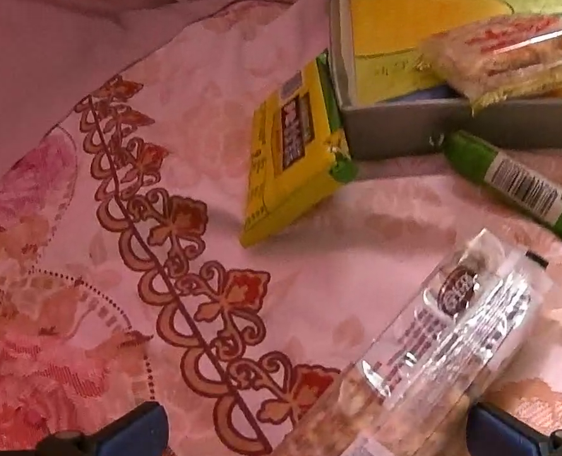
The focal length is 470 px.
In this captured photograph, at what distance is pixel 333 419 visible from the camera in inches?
4.93

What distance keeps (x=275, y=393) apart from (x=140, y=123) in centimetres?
18.1

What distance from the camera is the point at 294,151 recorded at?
0.629ft

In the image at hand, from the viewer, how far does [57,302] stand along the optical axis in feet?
0.675

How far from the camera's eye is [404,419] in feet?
0.398

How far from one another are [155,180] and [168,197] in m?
0.016

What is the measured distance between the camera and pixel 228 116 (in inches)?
10.06

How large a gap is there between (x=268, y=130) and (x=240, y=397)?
124 millimetres

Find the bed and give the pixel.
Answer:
[74, 209]

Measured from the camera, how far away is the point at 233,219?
0.205m

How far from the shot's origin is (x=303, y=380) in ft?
0.529

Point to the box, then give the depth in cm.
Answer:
(491, 133), 19.2 cm

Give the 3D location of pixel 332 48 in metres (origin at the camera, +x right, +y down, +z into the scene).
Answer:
(0.025, -0.094, 0.231)

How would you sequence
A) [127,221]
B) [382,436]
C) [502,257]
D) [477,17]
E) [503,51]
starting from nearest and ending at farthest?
[382,436] < [502,257] < [503,51] < [127,221] < [477,17]

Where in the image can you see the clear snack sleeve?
(415, 385)

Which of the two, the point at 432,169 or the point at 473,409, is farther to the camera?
the point at 432,169

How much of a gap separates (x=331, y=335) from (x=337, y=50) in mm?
153

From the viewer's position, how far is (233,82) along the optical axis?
0.278 metres

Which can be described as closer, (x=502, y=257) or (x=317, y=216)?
(x=502, y=257)

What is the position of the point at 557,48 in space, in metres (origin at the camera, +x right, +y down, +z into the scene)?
(0.115, -0.081, 0.164)
